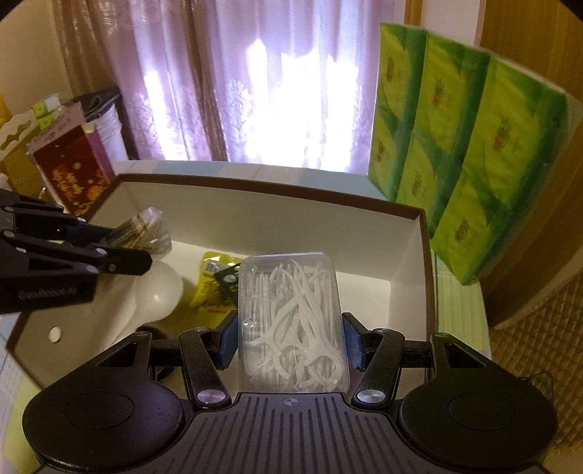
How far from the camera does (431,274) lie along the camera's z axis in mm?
185

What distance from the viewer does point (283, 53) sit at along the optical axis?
954 mm

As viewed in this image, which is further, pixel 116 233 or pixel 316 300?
pixel 116 233

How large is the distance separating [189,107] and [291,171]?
107.9cm

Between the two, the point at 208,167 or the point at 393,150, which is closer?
the point at 393,150

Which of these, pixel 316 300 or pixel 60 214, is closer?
pixel 316 300

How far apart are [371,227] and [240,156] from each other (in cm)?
129.2

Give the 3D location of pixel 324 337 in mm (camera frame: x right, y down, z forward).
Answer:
(15, 39, 121)

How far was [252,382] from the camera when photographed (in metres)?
0.109

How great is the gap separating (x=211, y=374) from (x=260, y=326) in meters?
0.057

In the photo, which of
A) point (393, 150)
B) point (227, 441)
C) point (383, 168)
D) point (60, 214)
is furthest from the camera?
point (383, 168)

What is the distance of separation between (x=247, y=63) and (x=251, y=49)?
73mm

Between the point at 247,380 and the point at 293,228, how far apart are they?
18.9cm

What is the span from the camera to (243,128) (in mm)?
1276

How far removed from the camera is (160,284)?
0.294m

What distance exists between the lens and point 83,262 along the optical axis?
0.386 feet

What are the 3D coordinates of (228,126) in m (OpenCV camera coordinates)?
(-0.314, -0.635, 1.244)

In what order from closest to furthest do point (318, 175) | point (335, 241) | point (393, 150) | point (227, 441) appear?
point (227, 441) < point (335, 241) < point (393, 150) < point (318, 175)

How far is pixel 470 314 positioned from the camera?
0.278m

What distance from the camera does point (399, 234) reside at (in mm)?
248

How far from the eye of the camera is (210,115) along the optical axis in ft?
3.908

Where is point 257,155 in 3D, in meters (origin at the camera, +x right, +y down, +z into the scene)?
(-0.179, -0.522, 1.402)

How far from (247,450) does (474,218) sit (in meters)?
0.308
